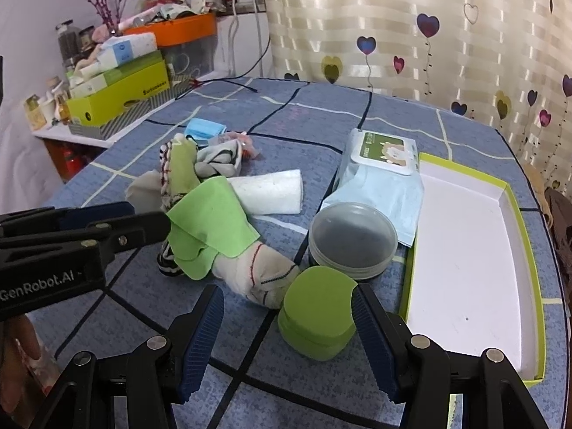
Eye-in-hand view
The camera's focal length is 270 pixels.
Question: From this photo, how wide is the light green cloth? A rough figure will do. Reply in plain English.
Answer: Measured across, the light green cloth comes to 8cm.

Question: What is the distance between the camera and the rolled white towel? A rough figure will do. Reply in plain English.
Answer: The rolled white towel lies at roughly 28cm from the camera.

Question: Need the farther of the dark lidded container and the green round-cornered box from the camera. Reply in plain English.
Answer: Of the dark lidded container and the green round-cornered box, the one farther from the camera is the dark lidded container.

